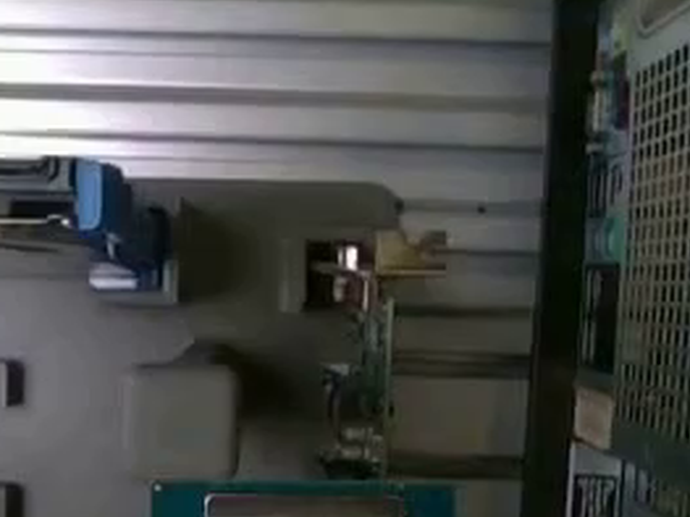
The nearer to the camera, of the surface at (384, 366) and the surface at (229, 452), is the surface at (229, 452).
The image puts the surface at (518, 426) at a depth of 404 mm.
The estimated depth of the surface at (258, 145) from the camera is 400 mm.
